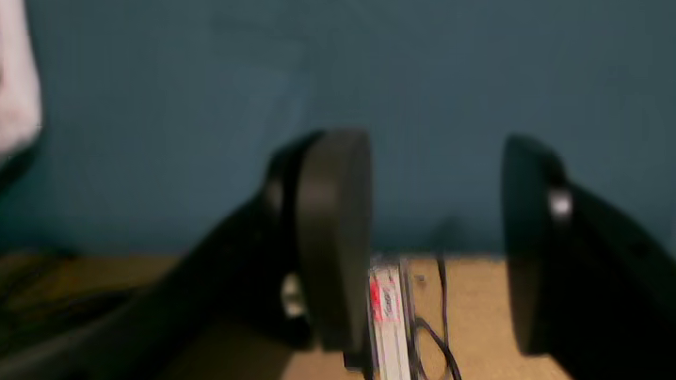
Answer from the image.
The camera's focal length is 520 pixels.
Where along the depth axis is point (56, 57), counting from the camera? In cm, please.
22.1 cm, roughly.
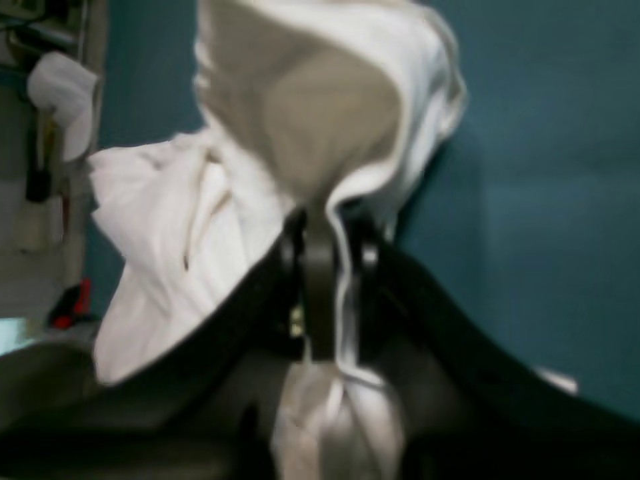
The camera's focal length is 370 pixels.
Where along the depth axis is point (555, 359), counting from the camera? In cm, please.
11.6 cm, roughly.
